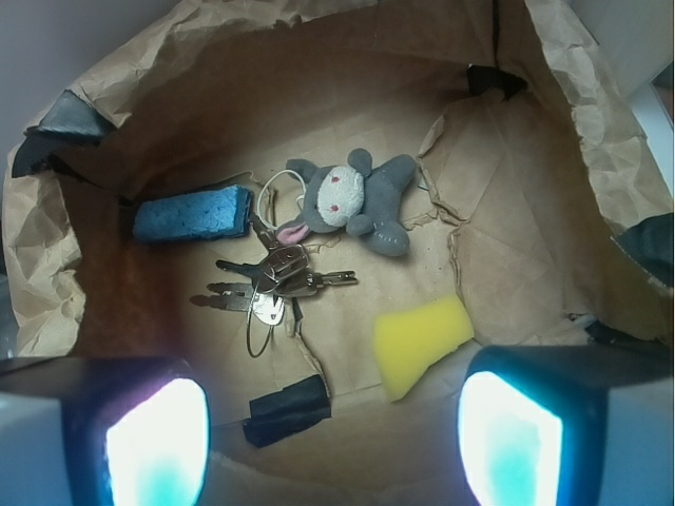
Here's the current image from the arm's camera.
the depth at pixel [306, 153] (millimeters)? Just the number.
225
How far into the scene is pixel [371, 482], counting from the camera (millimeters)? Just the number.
195
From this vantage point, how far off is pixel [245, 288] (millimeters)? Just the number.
216
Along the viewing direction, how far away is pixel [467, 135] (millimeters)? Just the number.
212
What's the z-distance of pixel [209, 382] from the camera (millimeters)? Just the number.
214
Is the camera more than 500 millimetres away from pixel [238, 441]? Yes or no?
No.
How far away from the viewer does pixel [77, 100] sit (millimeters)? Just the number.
125
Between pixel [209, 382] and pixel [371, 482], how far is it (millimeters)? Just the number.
113
